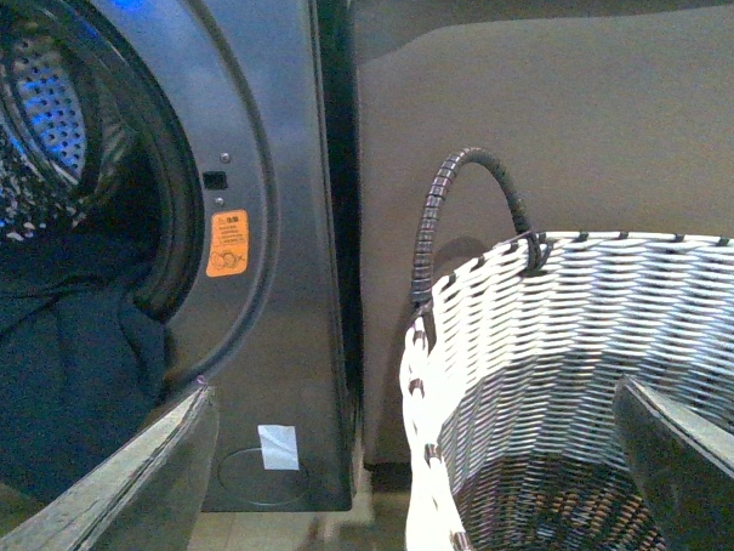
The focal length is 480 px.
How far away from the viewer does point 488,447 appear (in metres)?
0.469

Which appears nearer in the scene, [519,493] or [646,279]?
[646,279]

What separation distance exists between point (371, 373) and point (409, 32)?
12.92 inches

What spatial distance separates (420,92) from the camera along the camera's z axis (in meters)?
0.367

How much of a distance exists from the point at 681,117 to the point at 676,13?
7.2 centimetres

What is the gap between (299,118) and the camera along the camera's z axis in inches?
14.15

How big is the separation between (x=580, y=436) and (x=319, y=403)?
268 millimetres

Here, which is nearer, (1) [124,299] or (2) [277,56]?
(2) [277,56]

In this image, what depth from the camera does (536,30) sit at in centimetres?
34.2

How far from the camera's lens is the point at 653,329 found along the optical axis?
41.5 centimetres

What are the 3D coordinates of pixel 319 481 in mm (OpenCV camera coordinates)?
(-56, 245, 569)

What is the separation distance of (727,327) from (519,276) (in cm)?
19.4

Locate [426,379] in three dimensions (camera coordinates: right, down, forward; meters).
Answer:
(0.028, 0.050, 0.230)

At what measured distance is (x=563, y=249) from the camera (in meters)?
0.371

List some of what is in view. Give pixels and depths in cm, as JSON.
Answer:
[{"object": "white-and-grey woven basket", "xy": [581, 351], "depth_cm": 43.2}, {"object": "dark handle", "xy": [432, 214], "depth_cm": 27.3}]

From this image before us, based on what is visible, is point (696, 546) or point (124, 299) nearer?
point (696, 546)

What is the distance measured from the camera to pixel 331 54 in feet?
1.196

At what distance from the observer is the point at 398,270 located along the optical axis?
1.484 ft
